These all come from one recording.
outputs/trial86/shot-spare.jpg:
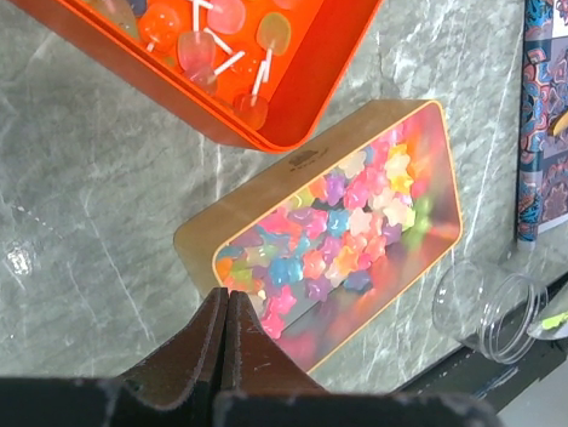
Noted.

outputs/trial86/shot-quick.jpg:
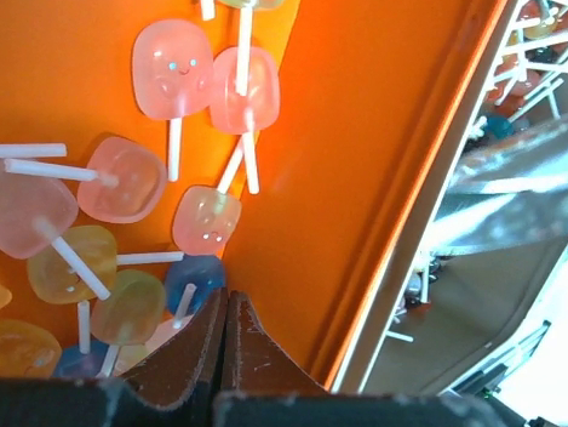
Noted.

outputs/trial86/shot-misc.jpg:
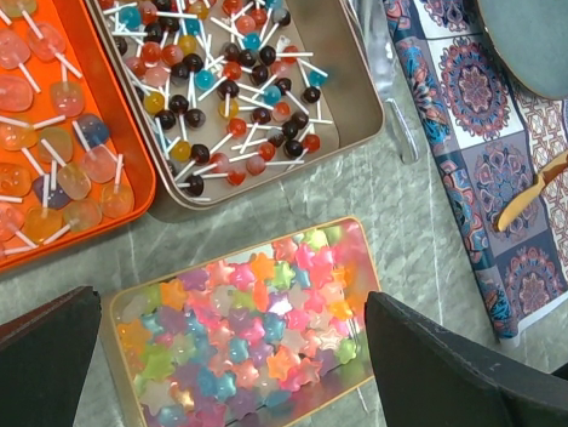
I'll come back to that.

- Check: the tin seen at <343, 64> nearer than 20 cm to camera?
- no
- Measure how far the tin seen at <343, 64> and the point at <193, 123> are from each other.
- 13.1 cm
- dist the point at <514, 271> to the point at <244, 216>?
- That's roughly 32.1 cm.
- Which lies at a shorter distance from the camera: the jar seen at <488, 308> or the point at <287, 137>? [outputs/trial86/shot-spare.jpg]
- The point at <287, 137>, I think.
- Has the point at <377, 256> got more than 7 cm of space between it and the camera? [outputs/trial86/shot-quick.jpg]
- yes
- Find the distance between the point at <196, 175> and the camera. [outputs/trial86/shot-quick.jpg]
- The depth is 14.8 cm.
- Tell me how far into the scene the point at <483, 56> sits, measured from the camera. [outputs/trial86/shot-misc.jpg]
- Estimated at 54.4 cm.
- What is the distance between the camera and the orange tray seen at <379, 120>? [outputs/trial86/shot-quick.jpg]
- 13.1 cm, roughly.
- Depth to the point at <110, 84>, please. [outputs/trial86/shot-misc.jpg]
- It's about 27.1 cm away.
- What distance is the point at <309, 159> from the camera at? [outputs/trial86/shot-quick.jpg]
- About 14.7 cm.
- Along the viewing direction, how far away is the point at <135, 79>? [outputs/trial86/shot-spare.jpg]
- The point at <135, 79> sits about 23.6 cm away.
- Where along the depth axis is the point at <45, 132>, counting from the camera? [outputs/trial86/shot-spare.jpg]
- I'd estimate 22.9 cm.
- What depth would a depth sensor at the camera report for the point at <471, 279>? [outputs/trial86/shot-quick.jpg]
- Roughly 32.1 cm from the viewpoint.
